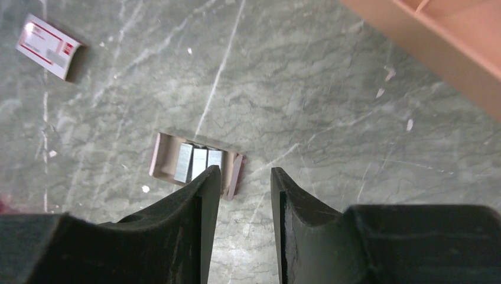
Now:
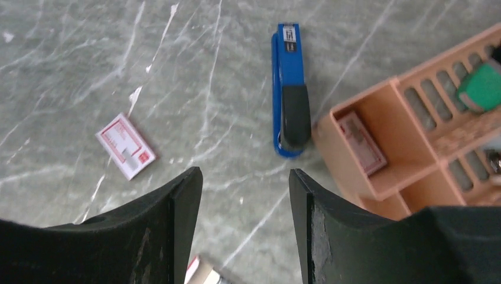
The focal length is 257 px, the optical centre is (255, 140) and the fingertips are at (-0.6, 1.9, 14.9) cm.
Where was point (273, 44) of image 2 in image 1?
out of view
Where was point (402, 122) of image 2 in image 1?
out of view
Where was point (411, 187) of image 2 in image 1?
out of view
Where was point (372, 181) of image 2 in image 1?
out of view
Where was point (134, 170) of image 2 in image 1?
[65, 66]
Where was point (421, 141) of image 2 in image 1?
out of view
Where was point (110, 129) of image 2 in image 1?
[28, 36]
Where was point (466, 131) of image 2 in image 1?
out of view
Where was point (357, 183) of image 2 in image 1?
out of view
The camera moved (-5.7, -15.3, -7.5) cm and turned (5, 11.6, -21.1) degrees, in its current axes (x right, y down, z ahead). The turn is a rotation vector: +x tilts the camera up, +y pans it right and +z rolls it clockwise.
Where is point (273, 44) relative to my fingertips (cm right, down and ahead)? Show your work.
In image 1: out of view, so can't triangulate
Depth by eye ~ 31.1 cm
Right of the camera = (x - centre x) * depth / focal length = (273 - 255) * 31.1 / 257 = 2.2 cm
Down from the camera = (y - centre y) * depth / focal length = (44 - 140) * 31.1 / 257 = -11.6 cm
From the fingertips = (right, down, depth) - fingertips = (2.2, -11.6, 31.1) - (-0.6, 1.9, 14.9) = (2.8, -13.5, 16.2) cm
Between the fingers? no
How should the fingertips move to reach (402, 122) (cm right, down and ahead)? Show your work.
In image 1: out of view, so can't triangulate
Depth by eye ~ 23.0 cm
Right of the camera = (x - centre x) * depth / focal length = (402 - 255) * 23.0 / 257 = 13.2 cm
Down from the camera = (y - centre y) * depth / focal length = (122 - 140) * 23.0 / 257 = -1.6 cm
From the fingertips = (right, down, depth) - fingertips = (13.2, -1.6, 23.0) - (-0.6, 1.9, 14.9) = (13.8, -3.5, 8.1) cm
Between the fingers? no
